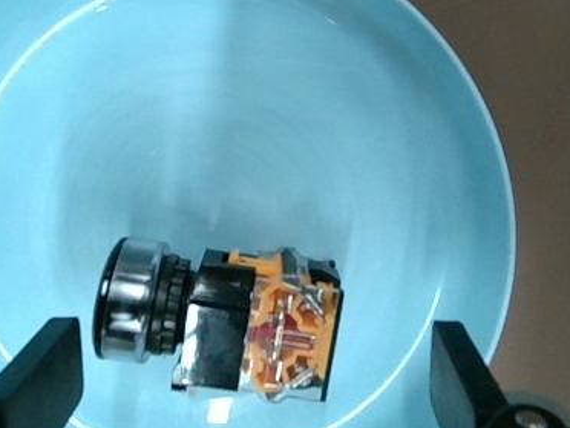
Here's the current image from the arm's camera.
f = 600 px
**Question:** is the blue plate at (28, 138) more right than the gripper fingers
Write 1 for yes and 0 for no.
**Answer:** 0

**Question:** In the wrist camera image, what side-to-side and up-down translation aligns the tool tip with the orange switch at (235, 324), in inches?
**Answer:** Move 0.2 in to the left and 0.4 in up to align with the orange switch at (235, 324).

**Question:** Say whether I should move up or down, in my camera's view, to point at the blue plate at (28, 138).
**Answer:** Head up to aim at the blue plate at (28, 138).

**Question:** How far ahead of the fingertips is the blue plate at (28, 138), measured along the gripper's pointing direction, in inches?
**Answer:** Around 1.0 in forward.

